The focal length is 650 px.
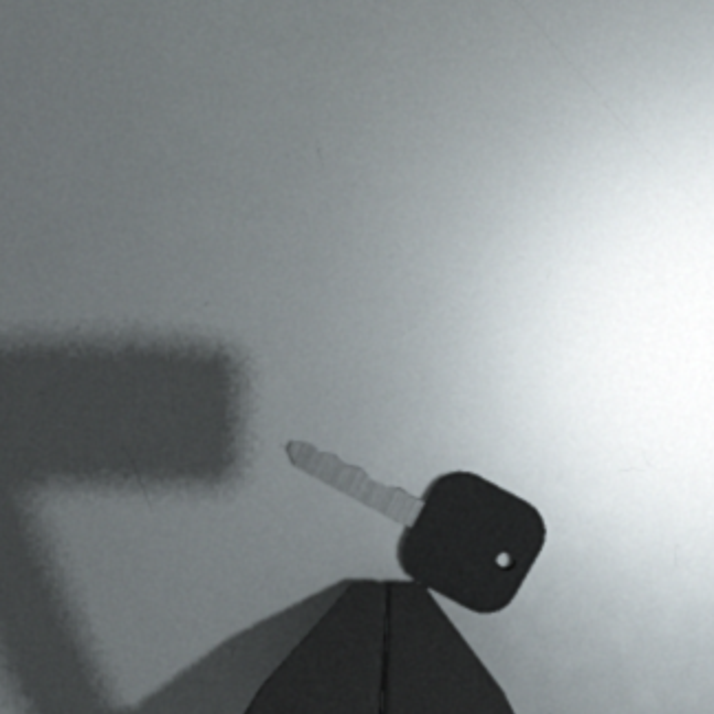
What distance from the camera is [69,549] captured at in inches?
6.07

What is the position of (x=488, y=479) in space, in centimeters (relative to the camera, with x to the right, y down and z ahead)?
(2.8, 2.7, 13.7)

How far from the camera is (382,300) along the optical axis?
142 mm

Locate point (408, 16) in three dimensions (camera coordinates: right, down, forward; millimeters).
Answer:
(11, -68, 143)

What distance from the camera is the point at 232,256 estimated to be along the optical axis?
0.149 meters

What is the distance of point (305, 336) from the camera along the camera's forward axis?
145 mm

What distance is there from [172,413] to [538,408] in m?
0.081

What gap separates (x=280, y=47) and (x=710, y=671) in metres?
0.160

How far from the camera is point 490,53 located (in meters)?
0.140

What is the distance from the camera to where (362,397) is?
143mm

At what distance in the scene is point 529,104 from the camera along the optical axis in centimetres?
13.8

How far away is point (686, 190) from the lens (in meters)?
0.132
